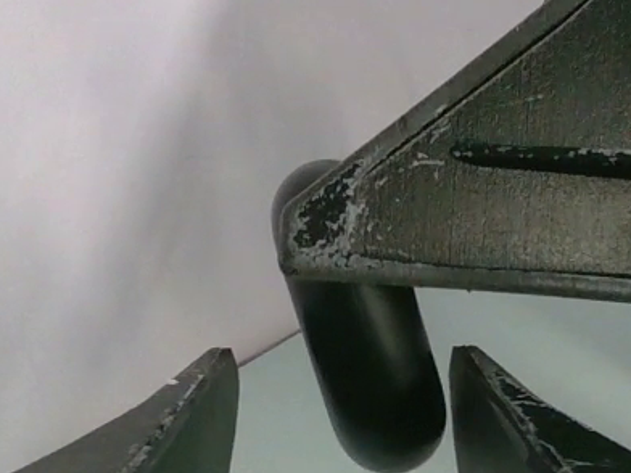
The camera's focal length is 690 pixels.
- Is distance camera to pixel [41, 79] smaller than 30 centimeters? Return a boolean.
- False
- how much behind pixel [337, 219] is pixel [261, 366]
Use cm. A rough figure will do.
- Approx. 56 centimeters
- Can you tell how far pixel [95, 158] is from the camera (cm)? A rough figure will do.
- Approx. 52 centimeters
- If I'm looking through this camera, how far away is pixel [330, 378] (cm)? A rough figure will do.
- Approx. 13 centimeters
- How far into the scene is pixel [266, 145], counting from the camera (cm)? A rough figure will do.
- Approx. 60 centimeters
